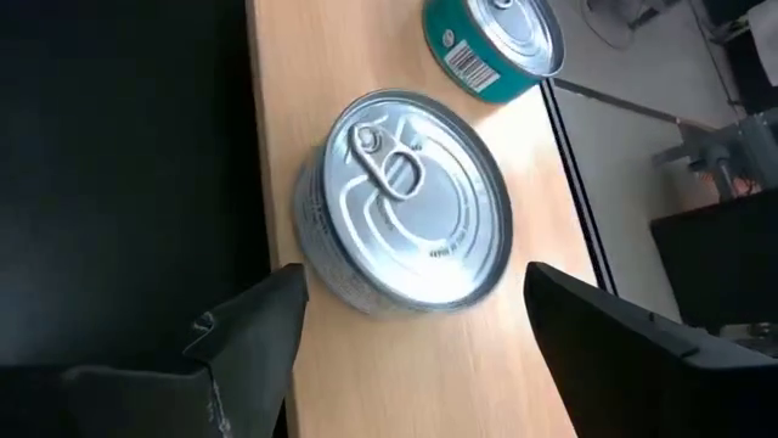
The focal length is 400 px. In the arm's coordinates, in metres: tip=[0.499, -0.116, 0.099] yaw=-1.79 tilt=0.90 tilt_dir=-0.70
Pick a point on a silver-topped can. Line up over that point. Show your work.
Silver-topped can: pixel (407, 200)
Going straight down, the gripper lands at: (393, 295)
Gap right in the image ~ 0.006 m
Gap up in the image ~ 0.034 m
Image right, in the arm's axes = (cos(yaw), sin(yaw)) = (cos(-1.79), sin(-1.79)) = (-0.217, -0.976)
Image up, in the arm's axes = (-sin(yaw), cos(yaw)) = (0.976, -0.217)
Move = gap right * image right + gap up * image up = 0.006 * (-0.217, -0.976) + 0.034 * (0.976, -0.217) = (0.032, -0.013) m
Goal = tip + move = (0.499, -0.116) + (0.032, -0.013) = (0.531, -0.129) m
Distance to move = sqrt(0.032**2 + (-0.013)**2) = 0.035 m
Lined up to begin with (within 0.02 m)? 0.035 >= 0.02, so no
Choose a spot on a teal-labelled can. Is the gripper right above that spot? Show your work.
Teal-labelled can: pixel (499, 44)
Going straight down, the gripper lands at: (393, 295)
Gap right in the image ~ 0.059 m
Gap up in the image ~ 0.133 m
Image right, in the arm's axes = (cos(yaw), sin(yaw)) = (cos(-1.79), sin(-1.79)) = (-0.217, -0.976)
Image up, in the arm's axes = (-sin(yaw), cos(yaw)) = (0.976, -0.217)
Move = gap right * image right + gap up * image up = 0.059 * (-0.217, -0.976) + 0.133 * (0.976, -0.217) = (0.117, -0.086) m
Goal = tip + move = (0.499, -0.116) + (0.117, -0.086) = (0.616, -0.202) m
Distance to move = sqrt(0.117**2 + (-0.086)**2) = 0.145 m
Lined up (within 0.02 m)? 0.145 >= 0.02, so no
